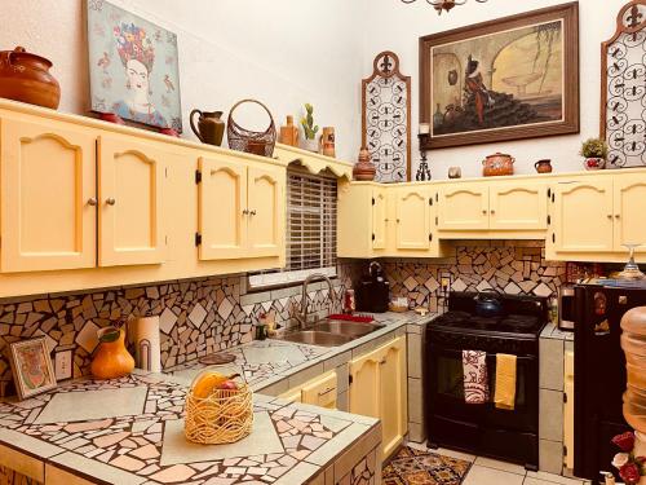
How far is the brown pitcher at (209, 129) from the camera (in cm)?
233.0
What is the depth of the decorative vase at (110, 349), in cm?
197.2
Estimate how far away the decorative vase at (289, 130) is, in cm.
320.9
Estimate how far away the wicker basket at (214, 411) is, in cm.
135.7
